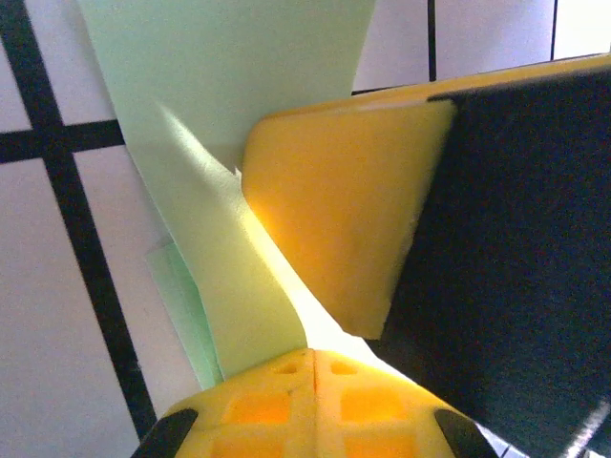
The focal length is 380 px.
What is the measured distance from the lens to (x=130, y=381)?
2.58 inches

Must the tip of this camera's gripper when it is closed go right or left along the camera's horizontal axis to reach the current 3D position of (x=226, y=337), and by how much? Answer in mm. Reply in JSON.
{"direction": "left", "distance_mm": 17}

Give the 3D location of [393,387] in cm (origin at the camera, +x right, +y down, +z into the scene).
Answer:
(1.7, 3.0, 7.1)

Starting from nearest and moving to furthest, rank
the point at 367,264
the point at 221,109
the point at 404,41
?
1. the point at 367,264
2. the point at 221,109
3. the point at 404,41

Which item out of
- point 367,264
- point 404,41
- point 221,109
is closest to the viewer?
point 367,264

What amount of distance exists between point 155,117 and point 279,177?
23 millimetres

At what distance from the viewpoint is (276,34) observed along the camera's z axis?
0.07 metres

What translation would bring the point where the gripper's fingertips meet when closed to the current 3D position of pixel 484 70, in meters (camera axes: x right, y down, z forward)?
(0.061, -0.090, 0.036)

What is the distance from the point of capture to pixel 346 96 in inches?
3.49

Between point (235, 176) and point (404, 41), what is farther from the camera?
point (404, 41)

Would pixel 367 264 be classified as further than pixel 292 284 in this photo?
No

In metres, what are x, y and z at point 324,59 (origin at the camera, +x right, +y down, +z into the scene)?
(0.004, -0.038, 0.082)

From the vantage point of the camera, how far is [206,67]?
0.07 meters

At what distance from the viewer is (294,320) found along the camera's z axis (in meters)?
0.09

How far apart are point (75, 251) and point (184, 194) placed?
0.02 m

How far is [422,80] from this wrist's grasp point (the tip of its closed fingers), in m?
0.08

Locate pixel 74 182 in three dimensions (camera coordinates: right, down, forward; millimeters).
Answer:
(-34, -7, 55)

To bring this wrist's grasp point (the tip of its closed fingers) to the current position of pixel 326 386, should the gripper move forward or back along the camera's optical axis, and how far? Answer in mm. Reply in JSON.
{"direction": "back", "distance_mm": 22}

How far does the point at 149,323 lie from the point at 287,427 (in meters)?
0.03

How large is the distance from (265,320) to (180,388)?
0.02 metres

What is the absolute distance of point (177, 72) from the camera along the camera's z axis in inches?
2.46

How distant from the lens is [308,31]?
0.08 metres

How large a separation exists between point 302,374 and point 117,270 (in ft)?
0.13

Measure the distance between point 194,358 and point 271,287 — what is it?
21 mm

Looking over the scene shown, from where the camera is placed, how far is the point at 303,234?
0.189 ft

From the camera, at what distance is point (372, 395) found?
0.07 meters
